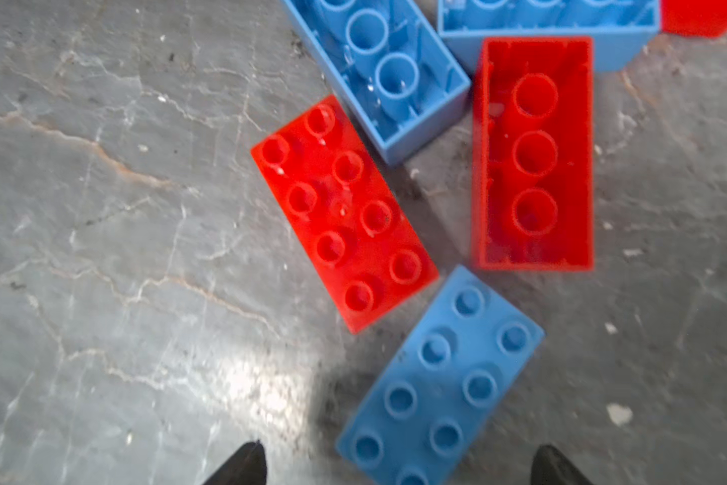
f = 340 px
1. Not the length, the width: how wide is the studs-up red brick at [343, 216] (mm)? Roughly is fine. Digits only.
31
2. How long is the studs-up red brick at [343, 216] (mm)? Roughly is fine. Digits only.
63
3. Please report the distance between the lens and the studs-up blue brick at [438, 388]. Use mm. Roughly is fine. Digits only.
99
4. Quick question, how long is the studs-up blue brick at [438, 388] (mm)? Roughly is fine. Digits only.
62
5. Looking at the studs-up blue brick at [438, 388], how wide is it (mm)? Roughly is fine. Digits only.
32
6. What's the z-distance of the studs-up red brick at [343, 216] from the camera (mm)? Roughly is fine. Digits only.
103
